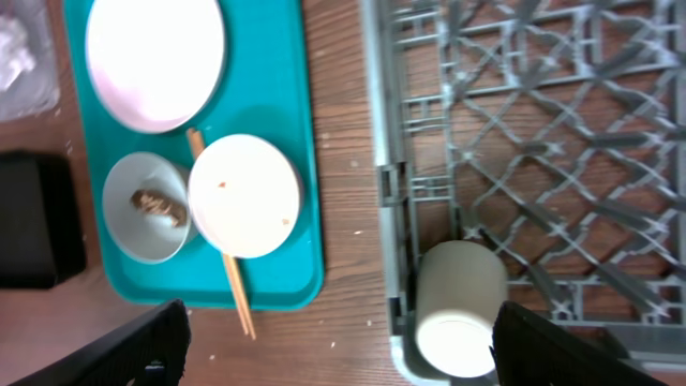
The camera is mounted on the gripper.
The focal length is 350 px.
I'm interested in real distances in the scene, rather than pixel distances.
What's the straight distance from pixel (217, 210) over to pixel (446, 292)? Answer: 251 mm or so.
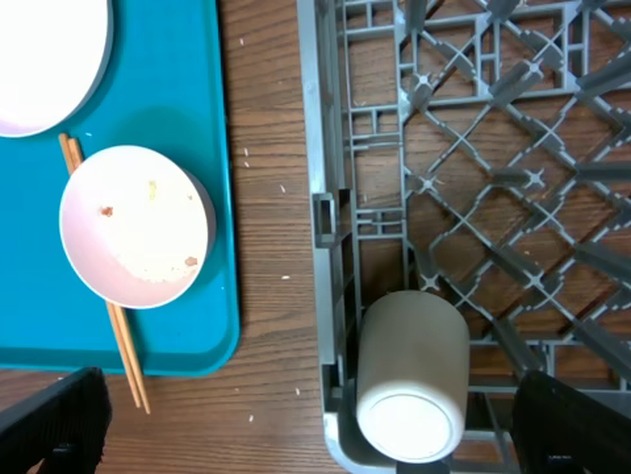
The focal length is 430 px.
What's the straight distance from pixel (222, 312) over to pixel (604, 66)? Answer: 322 mm or so.
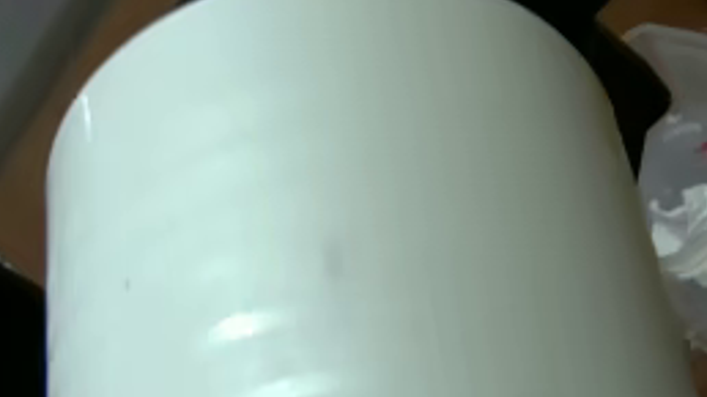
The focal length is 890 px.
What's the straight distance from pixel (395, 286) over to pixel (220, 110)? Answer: 29 mm or so.
